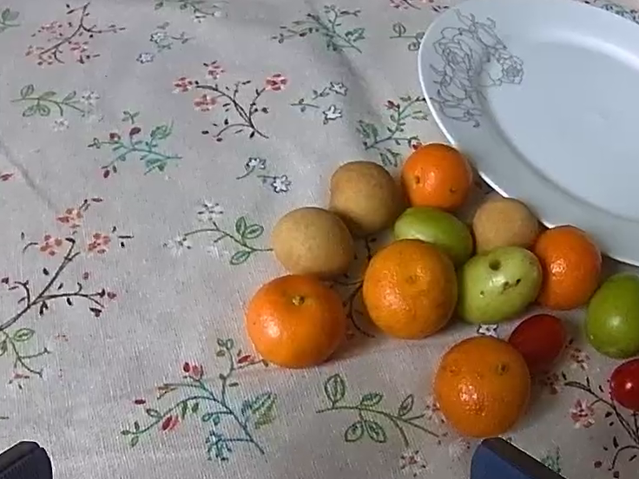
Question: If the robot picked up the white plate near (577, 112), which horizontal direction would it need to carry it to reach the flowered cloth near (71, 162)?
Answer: left

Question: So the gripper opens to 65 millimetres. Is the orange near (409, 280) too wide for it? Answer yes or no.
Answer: no

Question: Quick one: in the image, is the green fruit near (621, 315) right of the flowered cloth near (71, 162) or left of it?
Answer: right

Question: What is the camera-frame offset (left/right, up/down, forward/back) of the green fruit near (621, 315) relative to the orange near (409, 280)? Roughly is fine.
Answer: right 83 millimetres / down 12 millimetres / back 2 millimetres

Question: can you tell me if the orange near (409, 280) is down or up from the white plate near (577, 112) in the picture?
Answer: down

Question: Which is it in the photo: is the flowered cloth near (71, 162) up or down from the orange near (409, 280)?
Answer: up

